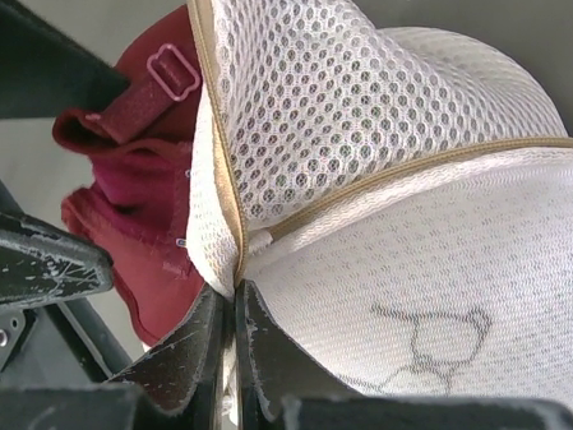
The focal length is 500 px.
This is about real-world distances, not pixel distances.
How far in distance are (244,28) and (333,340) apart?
0.102 m

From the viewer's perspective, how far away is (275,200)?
137mm

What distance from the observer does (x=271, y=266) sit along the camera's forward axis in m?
0.149

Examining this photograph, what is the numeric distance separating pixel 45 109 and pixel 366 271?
0.404 feet

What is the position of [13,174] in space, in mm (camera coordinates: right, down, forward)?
(-225, -34, 394)

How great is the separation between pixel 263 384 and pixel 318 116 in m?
0.084

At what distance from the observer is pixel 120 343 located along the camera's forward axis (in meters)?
0.331

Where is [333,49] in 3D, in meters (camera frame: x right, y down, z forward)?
(0.013, -0.047, 0.143)

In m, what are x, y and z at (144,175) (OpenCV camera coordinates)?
(-0.045, -0.013, 0.157)

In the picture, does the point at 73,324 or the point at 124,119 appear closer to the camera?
the point at 124,119

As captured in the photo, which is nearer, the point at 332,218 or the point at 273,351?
the point at 273,351

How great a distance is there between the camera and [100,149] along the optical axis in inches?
6.19

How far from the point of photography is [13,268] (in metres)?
0.108

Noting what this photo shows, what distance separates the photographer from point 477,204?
0.550 ft

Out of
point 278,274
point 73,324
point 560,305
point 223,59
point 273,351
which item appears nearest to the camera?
point 273,351

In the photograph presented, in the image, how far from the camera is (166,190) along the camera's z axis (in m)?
0.156

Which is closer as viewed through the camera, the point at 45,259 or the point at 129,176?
the point at 45,259

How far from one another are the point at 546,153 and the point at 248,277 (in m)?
0.098

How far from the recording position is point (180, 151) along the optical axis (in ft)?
0.503

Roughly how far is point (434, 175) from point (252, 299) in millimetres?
61

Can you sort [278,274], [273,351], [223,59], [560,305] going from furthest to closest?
1. [560,305]
2. [278,274]
3. [223,59]
4. [273,351]

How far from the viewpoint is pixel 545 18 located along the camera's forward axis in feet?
0.703

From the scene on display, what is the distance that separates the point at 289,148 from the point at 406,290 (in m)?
0.069
